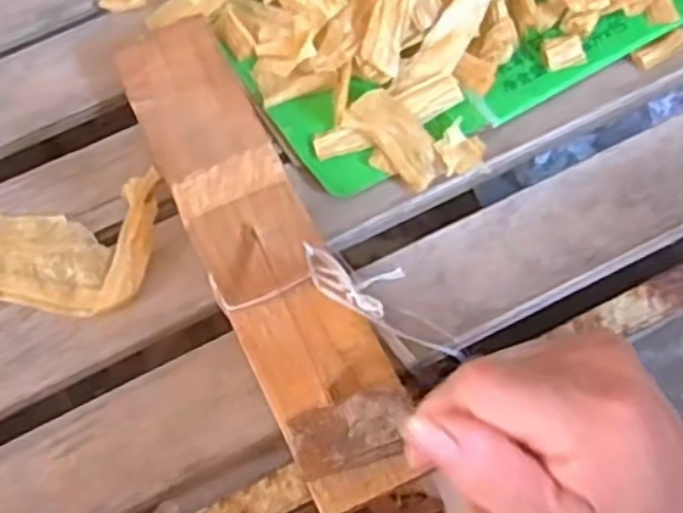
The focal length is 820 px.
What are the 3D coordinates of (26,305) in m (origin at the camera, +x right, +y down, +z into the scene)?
(-0.164, 0.025, 0.413)

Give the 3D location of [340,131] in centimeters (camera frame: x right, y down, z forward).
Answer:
(-0.1, -6.7, 44.1)

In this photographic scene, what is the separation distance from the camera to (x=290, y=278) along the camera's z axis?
37.1 cm

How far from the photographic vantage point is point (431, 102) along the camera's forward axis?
445 millimetres

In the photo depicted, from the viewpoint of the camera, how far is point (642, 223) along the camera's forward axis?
1.430 ft

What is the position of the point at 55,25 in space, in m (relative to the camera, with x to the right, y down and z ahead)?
(-0.176, -0.142, 0.493)

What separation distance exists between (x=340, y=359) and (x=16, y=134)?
23.7 cm

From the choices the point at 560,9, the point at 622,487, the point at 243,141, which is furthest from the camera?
the point at 560,9

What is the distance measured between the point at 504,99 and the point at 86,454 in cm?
28.6

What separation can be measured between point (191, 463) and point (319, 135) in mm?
184

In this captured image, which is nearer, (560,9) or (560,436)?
(560,436)

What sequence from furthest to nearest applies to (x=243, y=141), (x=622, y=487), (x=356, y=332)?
(x=243, y=141) > (x=356, y=332) > (x=622, y=487)

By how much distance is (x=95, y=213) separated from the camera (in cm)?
43.0

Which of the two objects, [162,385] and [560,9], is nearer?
[162,385]

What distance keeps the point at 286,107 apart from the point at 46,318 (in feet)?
0.564

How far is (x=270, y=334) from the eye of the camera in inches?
15.17

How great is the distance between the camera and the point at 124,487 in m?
0.380

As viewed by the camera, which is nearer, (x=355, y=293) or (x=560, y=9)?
(x=355, y=293)

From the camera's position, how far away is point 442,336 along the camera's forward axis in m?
0.406

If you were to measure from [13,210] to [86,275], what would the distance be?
0.060 meters

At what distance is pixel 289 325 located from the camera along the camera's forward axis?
38.7 centimetres

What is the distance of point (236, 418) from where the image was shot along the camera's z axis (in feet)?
1.297

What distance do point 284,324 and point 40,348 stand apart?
0.423 feet
